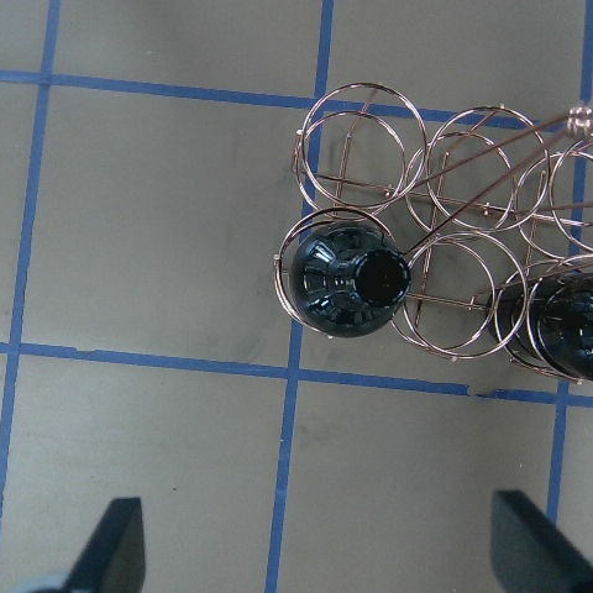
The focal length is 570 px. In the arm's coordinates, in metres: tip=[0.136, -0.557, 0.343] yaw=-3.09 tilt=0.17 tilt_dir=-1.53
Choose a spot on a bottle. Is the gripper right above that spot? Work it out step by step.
Bottle: at (349, 271)
Where the gripper would land: (286, 393)
Offset right in the image: about 0.024 m
Offset up in the image: about 0.077 m
Image right, in the arm's axes = (cos(yaw), sin(yaw)) = (cos(-3.09), sin(-3.09)) = (-0.999, -0.052)
Image up, in the arm's axes = (-sin(yaw), cos(yaw)) = (0.052, -0.999)
Move = offset right * image right + offset up * image up = 0.024 * (-0.999, -0.052) + 0.077 * (0.052, -0.999) = (-0.020, -0.078) m
Target = tip + move = (0.136, -0.557) + (-0.020, -0.078) = (0.116, -0.635) m
Length of the move = sqrt((-0.020)^2 + (-0.078)^2) = 0.081 m
Lined up (within 0.02 m)? 0.081 >= 0.02, so no
